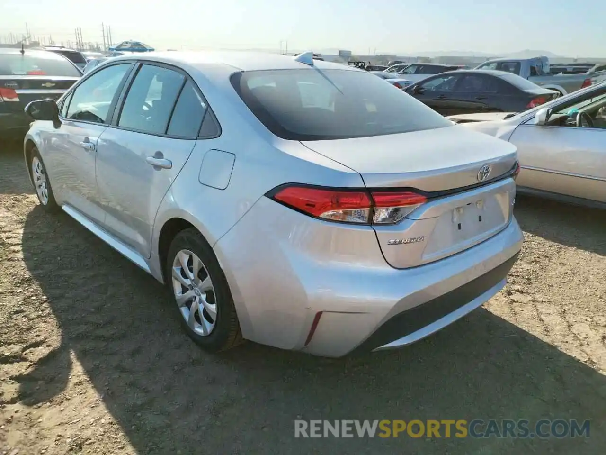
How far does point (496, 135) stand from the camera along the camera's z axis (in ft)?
17.6

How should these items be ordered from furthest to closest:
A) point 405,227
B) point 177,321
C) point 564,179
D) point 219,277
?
point 564,179 > point 177,321 > point 219,277 > point 405,227

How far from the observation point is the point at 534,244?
433 cm

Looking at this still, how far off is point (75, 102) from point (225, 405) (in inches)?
113

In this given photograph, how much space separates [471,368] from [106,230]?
2.56 meters

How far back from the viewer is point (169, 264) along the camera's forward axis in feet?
9.02

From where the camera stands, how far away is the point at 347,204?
192cm

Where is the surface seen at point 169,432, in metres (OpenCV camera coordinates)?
(-0.59, 0.91, 2.14)

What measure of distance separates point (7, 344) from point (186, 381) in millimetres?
1087

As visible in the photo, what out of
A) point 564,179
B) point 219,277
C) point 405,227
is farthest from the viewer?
point 564,179

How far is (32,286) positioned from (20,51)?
19.6ft

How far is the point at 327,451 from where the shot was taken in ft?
6.85

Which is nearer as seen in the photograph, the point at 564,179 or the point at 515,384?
the point at 515,384

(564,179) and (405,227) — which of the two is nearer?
(405,227)

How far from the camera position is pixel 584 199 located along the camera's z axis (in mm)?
4668

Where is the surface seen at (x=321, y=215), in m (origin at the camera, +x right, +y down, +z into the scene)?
(0.08, -0.05, 1.94)

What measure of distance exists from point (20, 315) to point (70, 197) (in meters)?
1.25

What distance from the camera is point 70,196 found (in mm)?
3938

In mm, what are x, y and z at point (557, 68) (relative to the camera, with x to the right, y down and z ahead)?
(11384, -7092, 21594)

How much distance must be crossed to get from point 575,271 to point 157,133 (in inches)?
128

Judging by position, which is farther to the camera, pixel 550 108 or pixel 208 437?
pixel 550 108

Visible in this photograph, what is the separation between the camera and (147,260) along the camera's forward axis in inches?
118

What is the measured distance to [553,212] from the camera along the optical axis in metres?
5.27
